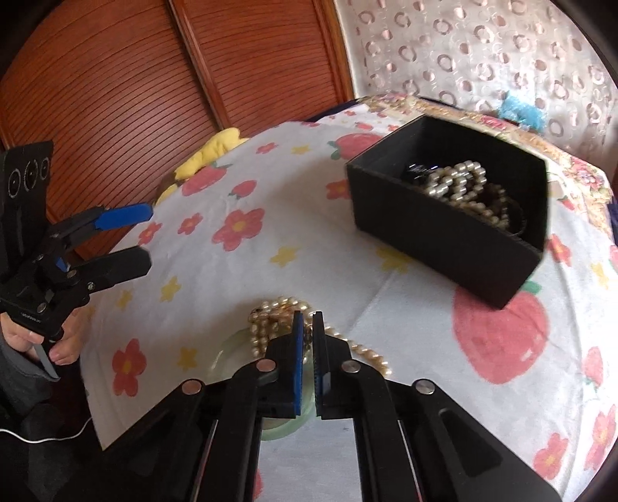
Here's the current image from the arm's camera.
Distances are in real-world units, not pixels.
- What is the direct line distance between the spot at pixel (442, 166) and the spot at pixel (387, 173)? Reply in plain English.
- Just about 7.0 cm.
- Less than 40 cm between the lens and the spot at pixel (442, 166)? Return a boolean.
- True
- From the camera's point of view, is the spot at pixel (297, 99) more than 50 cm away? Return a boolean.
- True
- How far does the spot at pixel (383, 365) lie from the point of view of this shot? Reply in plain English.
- That's 11.4 cm.
